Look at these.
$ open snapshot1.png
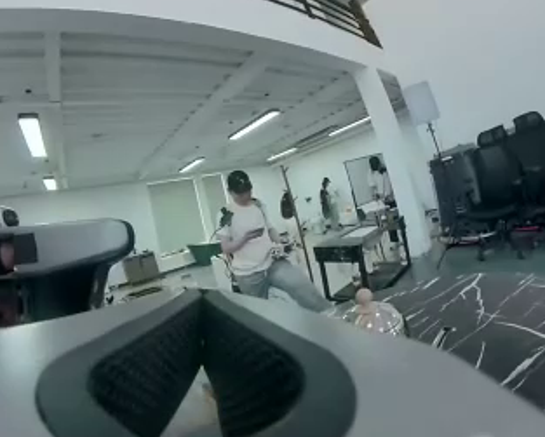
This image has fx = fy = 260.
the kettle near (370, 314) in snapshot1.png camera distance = 41 cm
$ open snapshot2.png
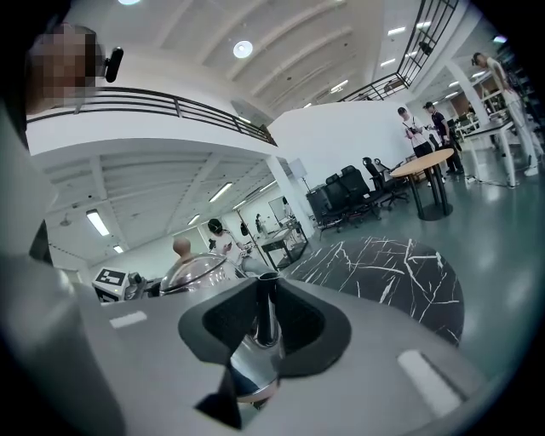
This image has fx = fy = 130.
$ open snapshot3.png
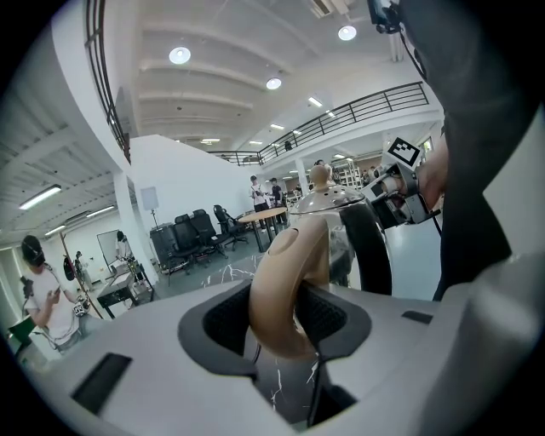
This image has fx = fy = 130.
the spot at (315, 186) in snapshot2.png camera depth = 364 cm
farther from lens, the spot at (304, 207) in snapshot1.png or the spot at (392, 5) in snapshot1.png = The spot at (304, 207) in snapshot1.png
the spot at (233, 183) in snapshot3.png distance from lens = 427 cm
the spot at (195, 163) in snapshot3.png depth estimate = 340 cm
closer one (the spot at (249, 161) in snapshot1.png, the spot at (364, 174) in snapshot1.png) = The spot at (364, 174) in snapshot1.png
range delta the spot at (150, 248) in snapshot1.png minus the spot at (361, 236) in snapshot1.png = 358 cm
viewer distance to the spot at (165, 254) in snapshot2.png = 450 cm
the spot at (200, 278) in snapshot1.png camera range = 619 cm
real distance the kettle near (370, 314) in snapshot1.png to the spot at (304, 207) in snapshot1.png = 683 cm
